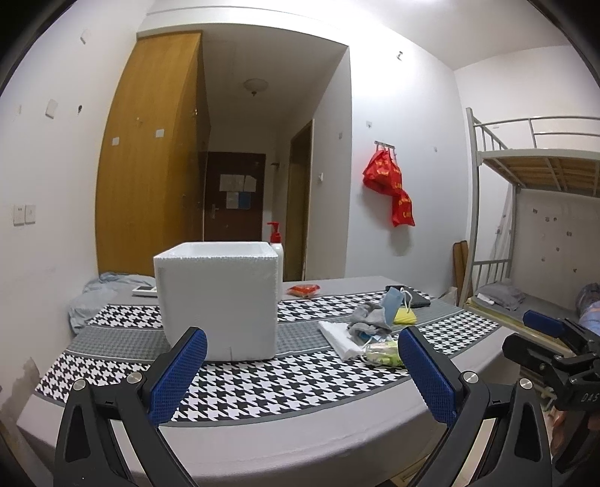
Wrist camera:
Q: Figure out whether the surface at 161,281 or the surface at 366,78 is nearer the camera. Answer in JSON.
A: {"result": "surface at 161,281"}
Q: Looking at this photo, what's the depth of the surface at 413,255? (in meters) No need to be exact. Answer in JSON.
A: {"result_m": 1.9}
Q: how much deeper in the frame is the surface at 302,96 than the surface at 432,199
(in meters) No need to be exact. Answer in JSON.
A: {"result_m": 0.6}
